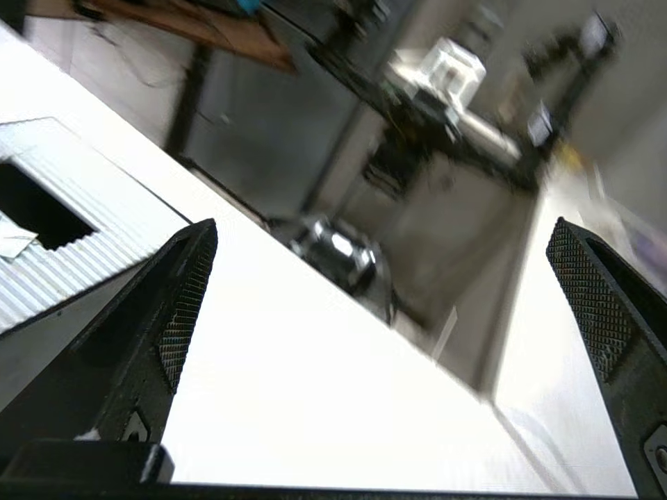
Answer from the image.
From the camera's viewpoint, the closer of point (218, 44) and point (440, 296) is point (218, 44).
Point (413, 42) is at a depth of 143.6 cm.
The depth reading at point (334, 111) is 145.1 cm.
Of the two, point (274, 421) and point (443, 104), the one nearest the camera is point (274, 421).
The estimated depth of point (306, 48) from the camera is 118.9 cm.
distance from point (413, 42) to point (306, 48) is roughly 43.7 cm
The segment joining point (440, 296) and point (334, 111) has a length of 70.5 cm.
